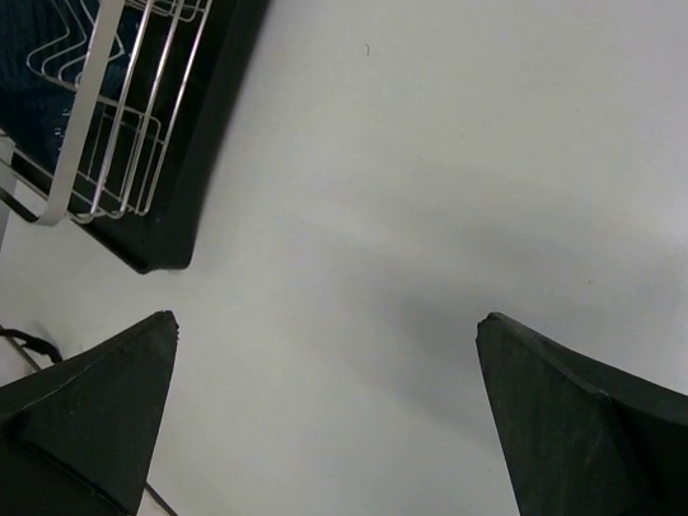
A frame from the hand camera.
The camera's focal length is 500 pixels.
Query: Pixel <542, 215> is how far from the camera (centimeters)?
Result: 29.0 centimeters
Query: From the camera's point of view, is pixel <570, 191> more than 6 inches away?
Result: Yes
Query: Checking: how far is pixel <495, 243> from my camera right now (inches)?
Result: 12.0 inches
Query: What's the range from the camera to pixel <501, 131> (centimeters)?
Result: 30.5 centimeters
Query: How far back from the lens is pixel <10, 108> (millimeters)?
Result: 406 millimeters
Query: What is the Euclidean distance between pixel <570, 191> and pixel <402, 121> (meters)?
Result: 0.120 meters
